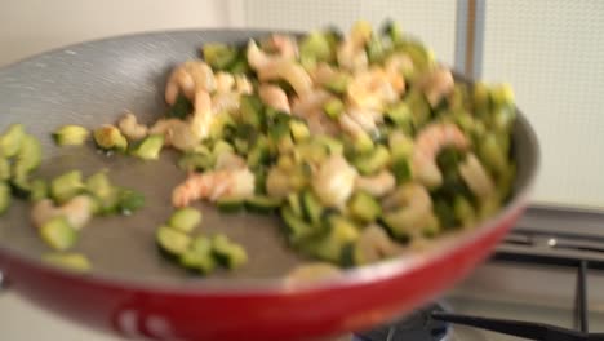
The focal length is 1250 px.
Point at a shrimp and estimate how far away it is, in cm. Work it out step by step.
Pixel: (214, 186)
Edges: (172, 194), (253, 178)
Size in the image = sqrt((253 - 172)^2 + (194 - 178)^2) = 83 px
Real size: about 4.2 cm
Depth = focal length * real size / size in the image = 1250 * 4.2 / 83 = 63.3 cm
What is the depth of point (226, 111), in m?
0.71
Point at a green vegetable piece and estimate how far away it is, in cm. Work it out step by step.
Pixel: (69, 261)
Edges: (43, 256), (90, 265)
Size in the image = sqrt((90 - 43)^2 + (265 - 256)^2) = 48 px
Real size: about 2.2 cm
Depth = focal length * real size / size in the image = 1250 * 2.2 / 48 = 57.3 cm
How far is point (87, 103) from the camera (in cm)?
71.1
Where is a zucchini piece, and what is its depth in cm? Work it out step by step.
Pixel: (333, 239)
Edges: (315, 256), (352, 224)
Size in the image = sqrt((352 - 315)^2 + (256 - 224)^2) = 49 px
Real size: about 2.3 cm
Depth = focal length * real size / size in the image = 1250 * 2.3 / 49 = 58.7 cm
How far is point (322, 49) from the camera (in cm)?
73.0
